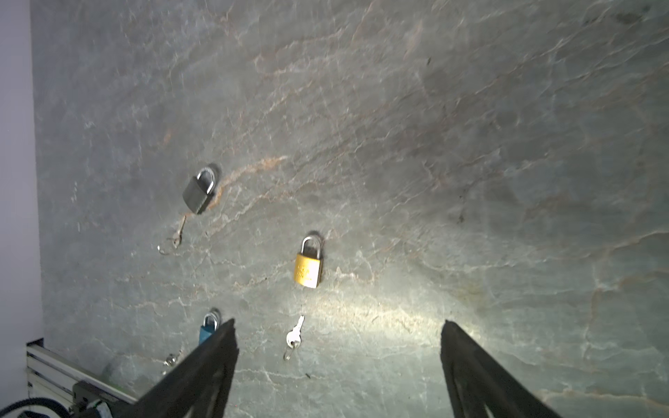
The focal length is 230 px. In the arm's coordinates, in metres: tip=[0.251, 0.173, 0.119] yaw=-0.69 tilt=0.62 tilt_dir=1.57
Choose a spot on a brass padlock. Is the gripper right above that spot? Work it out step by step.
Brass padlock: pixel (308, 265)
Where the gripper would land: (389, 266)
Offset right in the image ≈ -0.070 m
Offset up in the image ≈ -0.005 m
Image right, in the arm's axes = (cos(yaw), sin(yaw)) = (cos(-0.69), sin(-0.69)) = (0.771, -0.637)
Image up, in the arm's axes = (-sin(yaw), cos(yaw)) = (0.637, 0.771)
Move = offset right × image right + offset up × image up = -0.070 × (0.771, -0.637) + (-0.005) × (0.637, 0.771) = (-0.057, 0.041) m
New position = tip + move = (0.251, 0.173) + (-0.057, 0.041) = (0.194, 0.214) m
Distance to move = √((-0.057)² + 0.041²) = 0.070 m
Lined up (within 0.02 m)? 0.070 ≥ 0.02, so no
